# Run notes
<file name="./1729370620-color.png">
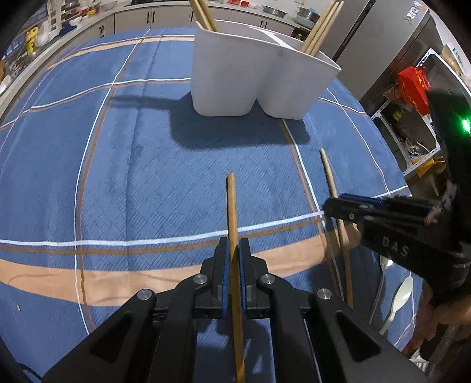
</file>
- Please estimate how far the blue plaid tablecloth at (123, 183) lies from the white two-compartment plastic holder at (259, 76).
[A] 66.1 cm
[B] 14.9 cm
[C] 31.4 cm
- B
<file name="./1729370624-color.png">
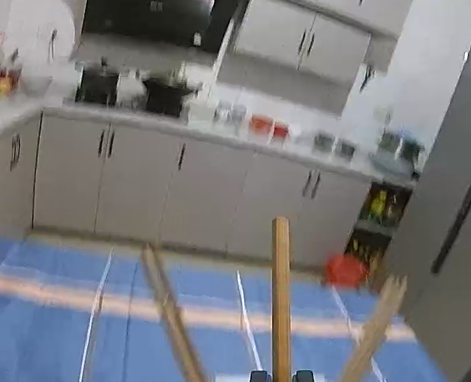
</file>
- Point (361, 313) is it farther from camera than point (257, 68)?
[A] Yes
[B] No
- B
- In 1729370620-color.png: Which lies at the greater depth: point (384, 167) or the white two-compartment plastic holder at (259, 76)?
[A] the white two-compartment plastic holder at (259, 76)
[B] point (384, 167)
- B
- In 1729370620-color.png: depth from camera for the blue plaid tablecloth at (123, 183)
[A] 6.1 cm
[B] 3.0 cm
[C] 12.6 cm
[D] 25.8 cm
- C
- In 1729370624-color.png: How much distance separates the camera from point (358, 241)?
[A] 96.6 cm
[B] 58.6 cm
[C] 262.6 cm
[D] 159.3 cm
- C
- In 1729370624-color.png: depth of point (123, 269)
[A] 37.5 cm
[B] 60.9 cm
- B
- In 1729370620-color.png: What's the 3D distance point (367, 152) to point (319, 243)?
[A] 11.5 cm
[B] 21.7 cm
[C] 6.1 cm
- B
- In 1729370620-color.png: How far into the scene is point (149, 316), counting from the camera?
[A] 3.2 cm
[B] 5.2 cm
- B
